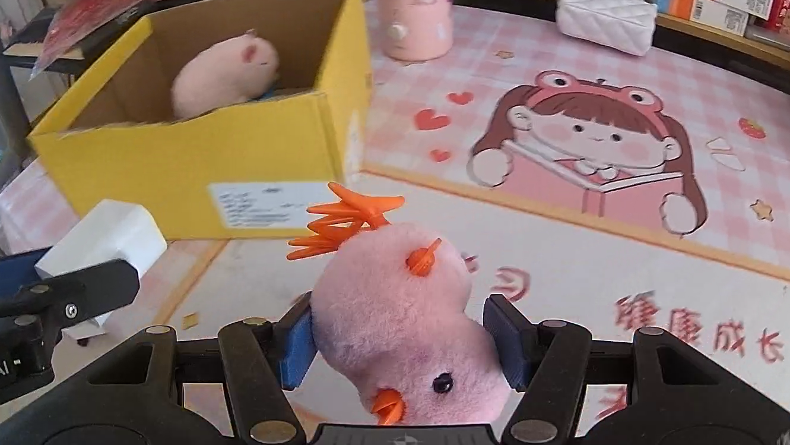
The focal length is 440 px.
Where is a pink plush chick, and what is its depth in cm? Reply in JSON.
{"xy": [404, 326], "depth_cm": 10.8}
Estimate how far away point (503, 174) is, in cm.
34.4
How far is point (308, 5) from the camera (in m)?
0.382
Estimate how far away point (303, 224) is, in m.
0.299
